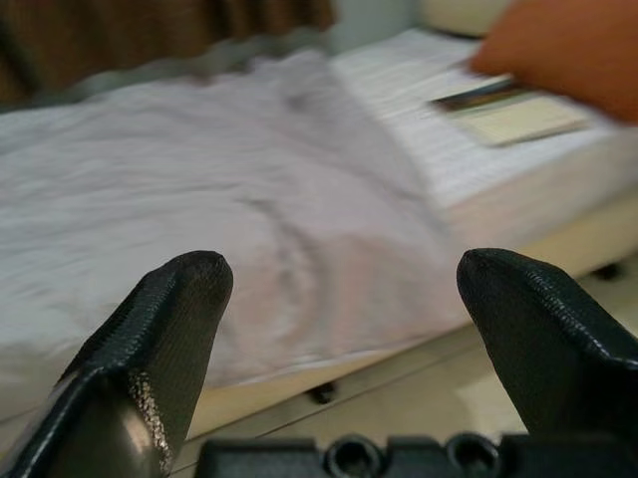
**Question:** Tell me how far into the scene the spot at (295, 117) sits, measured from the camera. Report lengths in cm. Digits only.
**Answer:** 89.3

**Question:** How far does the camera sit from the spot at (152, 141), in cm? Digits only.
**Answer:** 90.6

**Question:** How far away from the viewer does the spot at (141, 171) sit, in cm? Digits only.
**Answer:** 81.6

**Question:** Of the spot at (552, 303) and the spot at (582, 119), which is a longer way from the camera?
**Answer:** spot at (582, 119)

**Question:** how far between the spot at (295, 117) and the spot at (152, 141)
Report lengths in cm. Digits only.
**Answer:** 32.8

